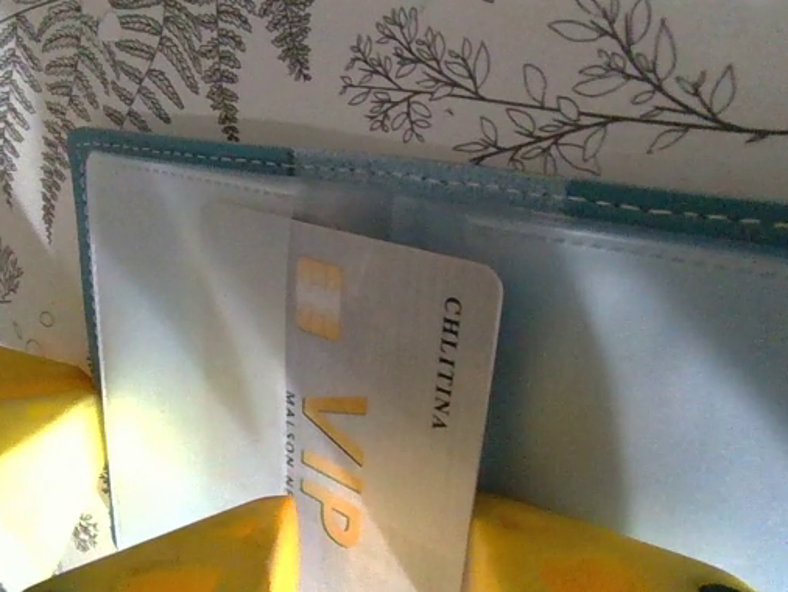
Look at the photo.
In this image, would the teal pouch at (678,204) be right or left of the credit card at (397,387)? right
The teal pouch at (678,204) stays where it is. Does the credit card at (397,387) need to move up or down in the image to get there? up
